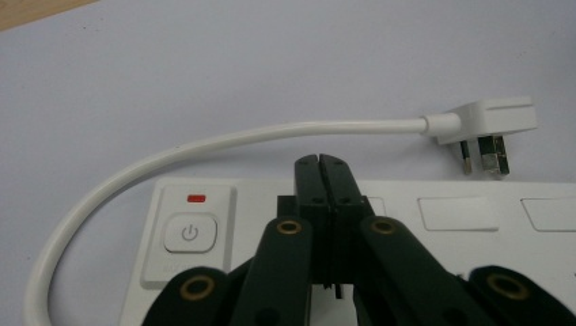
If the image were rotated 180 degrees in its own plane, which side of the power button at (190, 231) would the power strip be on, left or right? left
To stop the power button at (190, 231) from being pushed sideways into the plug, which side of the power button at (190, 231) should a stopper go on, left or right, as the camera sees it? right
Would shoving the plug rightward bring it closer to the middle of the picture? no
